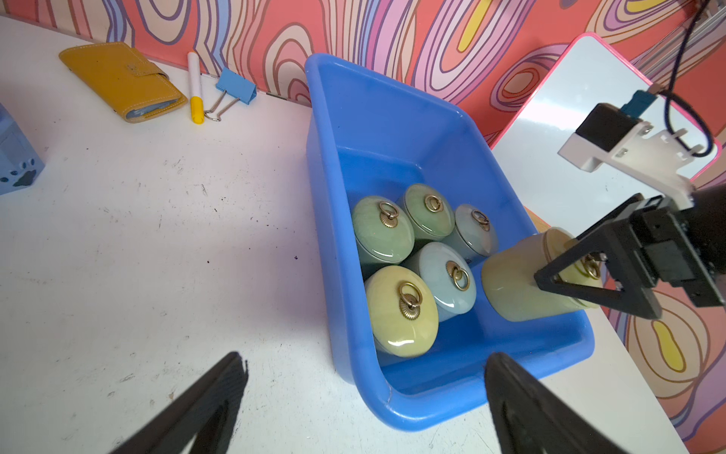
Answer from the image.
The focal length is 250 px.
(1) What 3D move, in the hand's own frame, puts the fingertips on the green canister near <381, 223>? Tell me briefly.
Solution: Shift 19mm to the right, 33mm down and 179mm forward.
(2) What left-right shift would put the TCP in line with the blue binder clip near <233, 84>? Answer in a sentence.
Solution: Relative to the jaws, the side-to-side position of the blue binder clip near <233, 84> is 203mm to the left.
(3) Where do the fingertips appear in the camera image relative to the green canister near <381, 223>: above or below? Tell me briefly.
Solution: In the camera image, the fingertips are below the green canister near <381, 223>.
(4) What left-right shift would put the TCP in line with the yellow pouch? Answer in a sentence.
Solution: Relative to the jaws, the side-to-side position of the yellow pouch is 280mm to the left.
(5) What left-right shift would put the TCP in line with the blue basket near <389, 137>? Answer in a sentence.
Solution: Relative to the jaws, the side-to-side position of the blue basket near <389, 137> is 46mm to the right.
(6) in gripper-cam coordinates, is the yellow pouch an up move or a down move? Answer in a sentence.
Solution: Per the wrist feed, pointing the jaws at the yellow pouch needs a move up.
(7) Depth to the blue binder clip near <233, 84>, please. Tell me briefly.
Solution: The blue binder clip near <233, 84> sits 394mm from the camera.
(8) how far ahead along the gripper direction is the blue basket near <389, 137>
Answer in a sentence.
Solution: The gripper's remaining advance to be level with the blue basket near <389, 137> is 412mm.
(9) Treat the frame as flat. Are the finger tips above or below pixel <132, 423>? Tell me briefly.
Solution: The finger tips appear above pixel <132, 423> in the frame.
